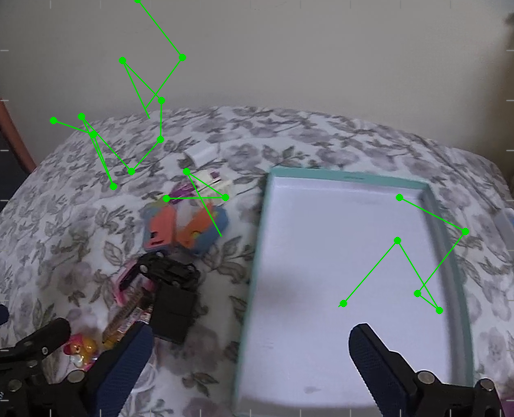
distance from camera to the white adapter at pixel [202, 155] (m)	0.395
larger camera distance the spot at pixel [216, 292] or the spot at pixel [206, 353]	spot at pixel [216, 292]
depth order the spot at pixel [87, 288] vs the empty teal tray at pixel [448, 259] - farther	spot at pixel [87, 288]
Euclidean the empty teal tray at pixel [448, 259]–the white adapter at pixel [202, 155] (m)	0.382
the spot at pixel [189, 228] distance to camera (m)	0.293
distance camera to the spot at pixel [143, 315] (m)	0.220
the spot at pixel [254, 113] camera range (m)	0.523
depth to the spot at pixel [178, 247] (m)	0.296
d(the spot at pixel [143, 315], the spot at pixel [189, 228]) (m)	0.117
